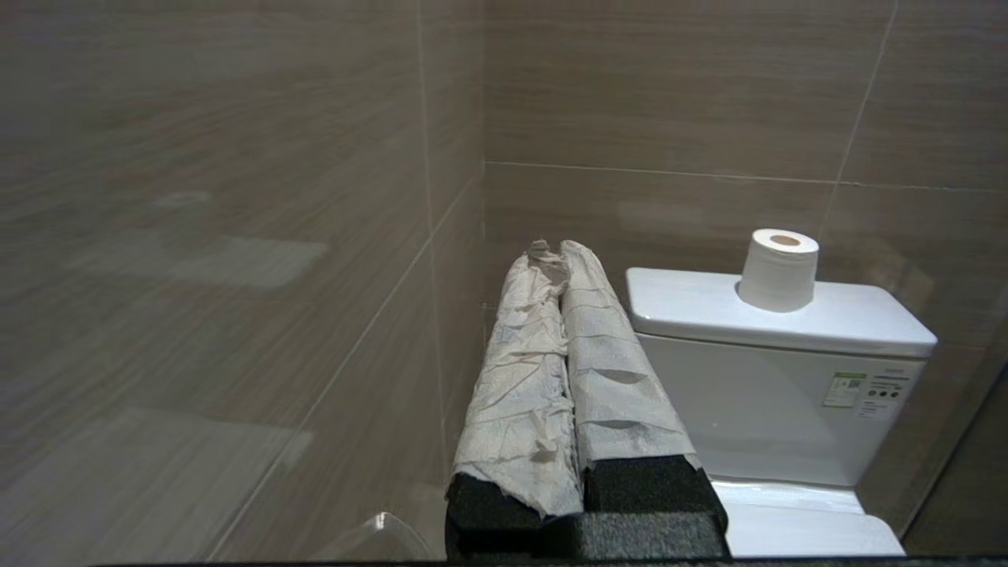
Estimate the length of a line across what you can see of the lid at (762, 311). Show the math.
Actual size ≈ 41.1 cm
Edge pixels: (629, 301), (922, 324)
Apparent size = √((922 - 629)² + (324 - 301)²) = 294 px
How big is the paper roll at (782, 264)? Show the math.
Actual size ≈ 11.5 cm
Edge pixels: (771, 309), (790, 232)
Apparent size = √((790 - 771)² + (309 - 232)²) = 79 px
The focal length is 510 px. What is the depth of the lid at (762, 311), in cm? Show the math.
Distance from the camera = focal length × actual size / apparent size = 510 × 41.1 / 294 = 71.3 cm
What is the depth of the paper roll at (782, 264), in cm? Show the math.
Distance from the camera = focal length × actual size / apparent size = 510 × 11.5 / 79 = 74.2 cm
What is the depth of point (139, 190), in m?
0.200
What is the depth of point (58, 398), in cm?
17.5
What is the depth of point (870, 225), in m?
0.856
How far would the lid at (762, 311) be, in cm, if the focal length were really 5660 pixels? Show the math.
Distance from the camera = focal length × actual size / apparent size = 5660 × 41.1 / 294 = 791.2 cm
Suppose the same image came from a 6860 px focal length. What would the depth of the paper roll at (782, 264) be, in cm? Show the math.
Distance from the camera = focal length × actual size / apparent size = 6860 × 11.5 / 79 = 998.6 cm
